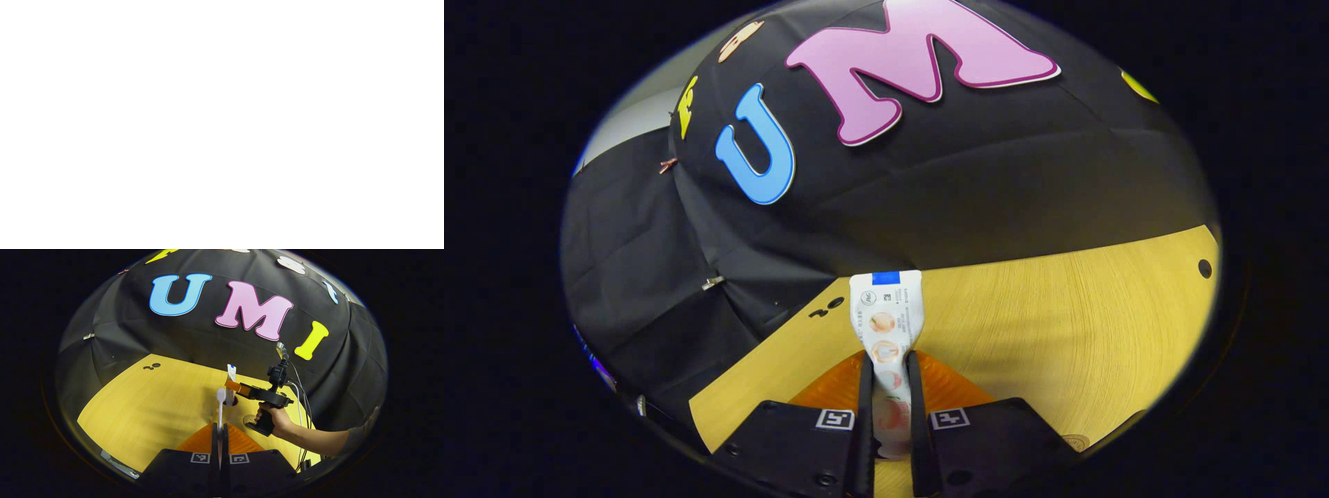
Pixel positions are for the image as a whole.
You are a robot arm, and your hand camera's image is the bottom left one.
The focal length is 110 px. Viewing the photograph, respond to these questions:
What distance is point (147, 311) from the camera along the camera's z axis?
0.424 metres

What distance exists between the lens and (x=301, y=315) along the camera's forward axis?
418 millimetres

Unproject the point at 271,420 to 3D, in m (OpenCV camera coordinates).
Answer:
(0.158, 0.159, 0.297)

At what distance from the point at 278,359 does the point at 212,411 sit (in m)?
0.529

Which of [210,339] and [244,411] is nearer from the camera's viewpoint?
[244,411]

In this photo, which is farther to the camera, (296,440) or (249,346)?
(249,346)

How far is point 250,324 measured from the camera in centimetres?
50.1

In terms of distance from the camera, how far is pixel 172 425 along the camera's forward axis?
12.51 inches

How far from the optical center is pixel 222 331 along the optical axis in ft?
1.792

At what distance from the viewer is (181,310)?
44.6 centimetres

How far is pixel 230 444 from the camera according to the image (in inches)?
3.42

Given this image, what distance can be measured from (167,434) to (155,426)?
51 mm

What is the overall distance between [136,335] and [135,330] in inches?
1.85

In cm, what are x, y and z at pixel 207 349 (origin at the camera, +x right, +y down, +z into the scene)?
(-8.1, -17.7, 62.8)

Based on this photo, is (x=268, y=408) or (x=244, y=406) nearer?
(x=268, y=408)

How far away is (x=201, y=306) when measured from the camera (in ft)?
1.455

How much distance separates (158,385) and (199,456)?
0.487m

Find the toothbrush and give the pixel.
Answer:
[220,401]
